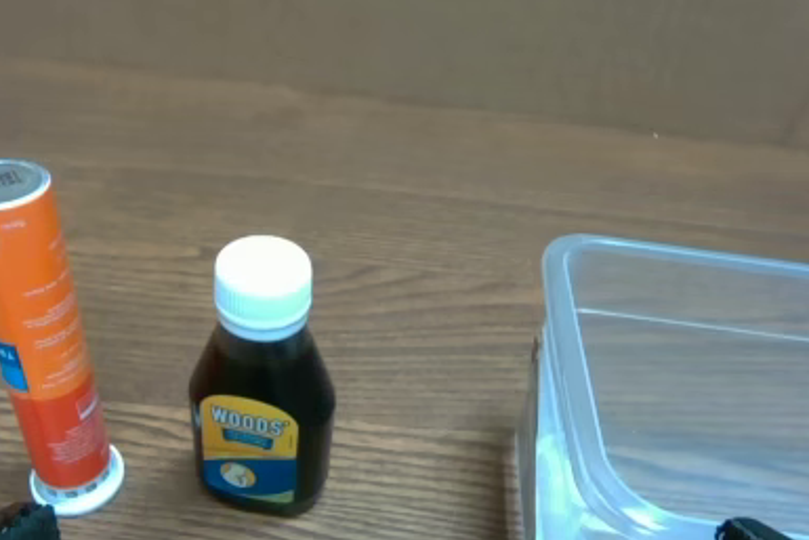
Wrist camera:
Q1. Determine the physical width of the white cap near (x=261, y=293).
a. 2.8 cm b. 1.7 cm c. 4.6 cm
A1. a. 2.8 cm

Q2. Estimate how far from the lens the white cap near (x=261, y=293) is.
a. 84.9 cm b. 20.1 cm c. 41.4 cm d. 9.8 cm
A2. b. 20.1 cm

